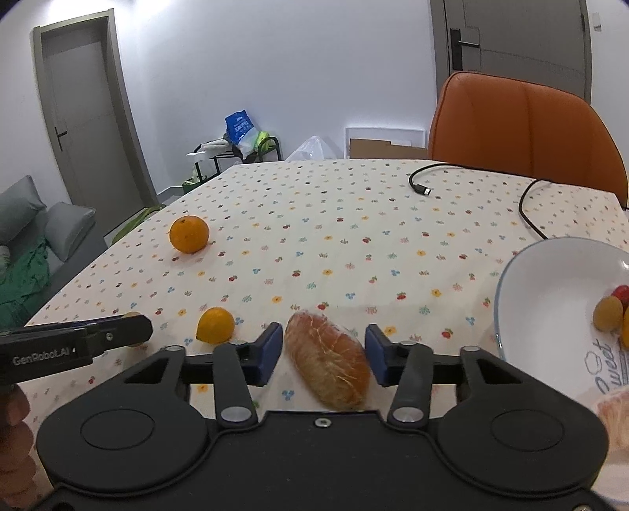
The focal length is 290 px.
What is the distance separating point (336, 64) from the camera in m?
1.37

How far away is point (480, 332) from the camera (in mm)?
167

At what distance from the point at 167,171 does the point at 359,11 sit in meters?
2.13

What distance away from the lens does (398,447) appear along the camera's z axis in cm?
4.7

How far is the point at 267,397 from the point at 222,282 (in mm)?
122

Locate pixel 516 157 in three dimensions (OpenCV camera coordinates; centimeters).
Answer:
(37.2, -19.9, 45.2)

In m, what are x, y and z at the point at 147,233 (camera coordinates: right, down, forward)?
(-0.239, -0.036, 0.346)

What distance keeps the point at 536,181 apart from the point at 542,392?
391 mm

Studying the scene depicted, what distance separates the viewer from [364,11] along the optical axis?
1119 millimetres

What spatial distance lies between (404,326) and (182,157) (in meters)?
2.56

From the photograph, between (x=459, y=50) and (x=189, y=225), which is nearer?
(x=189, y=225)

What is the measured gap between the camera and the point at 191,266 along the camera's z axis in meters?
0.27

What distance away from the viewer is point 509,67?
100.2cm

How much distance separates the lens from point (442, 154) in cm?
42.5

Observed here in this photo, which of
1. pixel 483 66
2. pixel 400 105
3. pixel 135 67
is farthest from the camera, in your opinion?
pixel 135 67

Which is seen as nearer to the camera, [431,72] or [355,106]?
[431,72]

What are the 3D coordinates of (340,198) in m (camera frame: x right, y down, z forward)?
(0.020, -0.074, 0.349)

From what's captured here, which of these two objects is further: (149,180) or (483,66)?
(149,180)

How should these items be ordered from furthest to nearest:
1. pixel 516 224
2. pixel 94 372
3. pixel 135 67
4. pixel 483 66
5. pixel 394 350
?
pixel 135 67 > pixel 483 66 > pixel 516 224 > pixel 94 372 > pixel 394 350

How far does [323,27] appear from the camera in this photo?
1.25 metres

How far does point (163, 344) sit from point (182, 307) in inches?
1.59

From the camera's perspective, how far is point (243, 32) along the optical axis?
139.6cm
